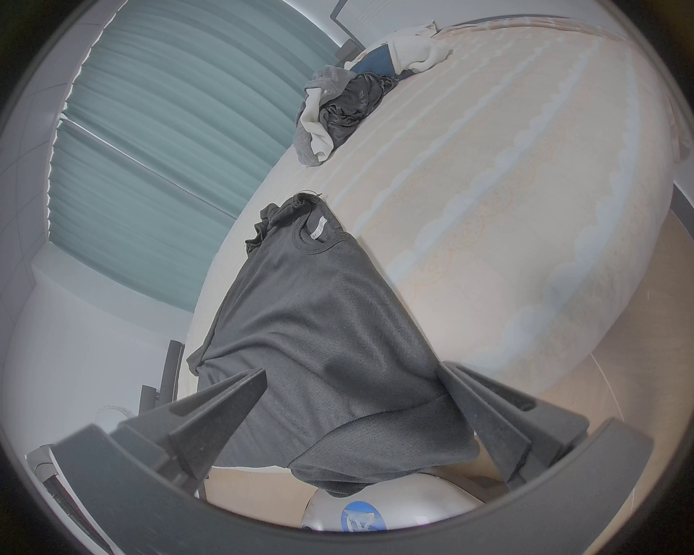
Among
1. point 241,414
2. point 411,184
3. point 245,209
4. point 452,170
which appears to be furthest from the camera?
point 245,209

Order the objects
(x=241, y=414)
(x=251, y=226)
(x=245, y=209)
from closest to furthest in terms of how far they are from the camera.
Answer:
(x=241, y=414) → (x=251, y=226) → (x=245, y=209)

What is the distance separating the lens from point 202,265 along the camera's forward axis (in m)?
1.797

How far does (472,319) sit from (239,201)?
6.238ft

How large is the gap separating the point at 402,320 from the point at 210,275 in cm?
127.5

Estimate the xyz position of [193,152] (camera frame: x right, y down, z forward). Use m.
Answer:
(-1.237, -1.017, 1.071)

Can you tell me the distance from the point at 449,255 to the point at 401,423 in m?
0.097

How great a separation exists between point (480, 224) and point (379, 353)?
99mm

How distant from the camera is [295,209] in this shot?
0.263 m

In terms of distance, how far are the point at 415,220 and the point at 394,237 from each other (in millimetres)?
21

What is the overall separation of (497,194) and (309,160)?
0.368 meters

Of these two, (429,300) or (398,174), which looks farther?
(398,174)

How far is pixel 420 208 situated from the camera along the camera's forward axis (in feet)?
0.439

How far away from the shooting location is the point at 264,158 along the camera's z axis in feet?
4.334

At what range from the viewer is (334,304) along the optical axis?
0.481 ft

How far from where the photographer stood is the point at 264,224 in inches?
14.16

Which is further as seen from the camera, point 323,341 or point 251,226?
point 251,226

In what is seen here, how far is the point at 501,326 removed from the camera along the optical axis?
73mm

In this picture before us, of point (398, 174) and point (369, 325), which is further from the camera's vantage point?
point (398, 174)

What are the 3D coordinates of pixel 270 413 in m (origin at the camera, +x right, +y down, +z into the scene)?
(-0.073, 0.131, 0.150)

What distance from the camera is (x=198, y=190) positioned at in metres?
1.290

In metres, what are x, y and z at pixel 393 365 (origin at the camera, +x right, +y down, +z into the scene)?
(0.027, 0.050, 0.099)

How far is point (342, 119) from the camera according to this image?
29.5 cm
